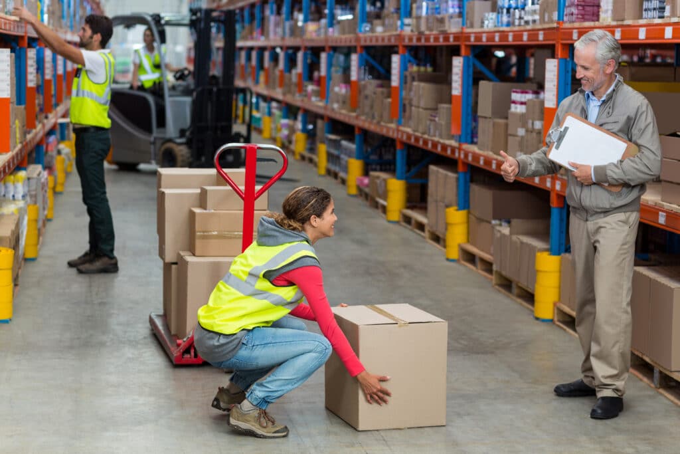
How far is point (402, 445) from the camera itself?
4.46m

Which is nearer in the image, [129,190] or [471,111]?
[471,111]

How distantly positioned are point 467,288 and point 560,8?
2.29m

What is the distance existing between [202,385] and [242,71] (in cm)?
2289

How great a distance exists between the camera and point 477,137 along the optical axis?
28.8 ft

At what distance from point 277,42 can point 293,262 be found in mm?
16159

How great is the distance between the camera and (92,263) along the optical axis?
321 inches

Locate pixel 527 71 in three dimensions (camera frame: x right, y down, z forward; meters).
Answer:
(2.20, -1.82, 11.73)

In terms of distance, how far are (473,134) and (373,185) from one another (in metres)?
3.07

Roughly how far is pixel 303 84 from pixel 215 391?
1289 centimetres

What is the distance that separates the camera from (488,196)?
8250 mm

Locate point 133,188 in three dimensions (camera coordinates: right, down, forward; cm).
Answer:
(-277, -52, 1345)

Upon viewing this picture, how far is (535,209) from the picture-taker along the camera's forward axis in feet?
26.9

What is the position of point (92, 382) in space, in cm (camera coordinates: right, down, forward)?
(-132, 83, 535)

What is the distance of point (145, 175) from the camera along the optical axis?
49.3 ft

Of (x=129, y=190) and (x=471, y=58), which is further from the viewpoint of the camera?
(x=129, y=190)

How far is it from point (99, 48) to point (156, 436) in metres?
4.37

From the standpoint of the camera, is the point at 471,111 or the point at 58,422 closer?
the point at 58,422

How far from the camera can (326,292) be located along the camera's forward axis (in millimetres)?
7574

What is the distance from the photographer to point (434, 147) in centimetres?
962

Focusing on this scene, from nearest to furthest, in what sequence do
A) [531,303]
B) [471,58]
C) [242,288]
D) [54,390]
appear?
[242,288] → [54,390] → [531,303] → [471,58]

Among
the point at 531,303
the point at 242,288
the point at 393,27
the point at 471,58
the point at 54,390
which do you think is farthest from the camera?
the point at 393,27

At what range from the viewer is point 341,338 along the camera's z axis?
14.1 feet
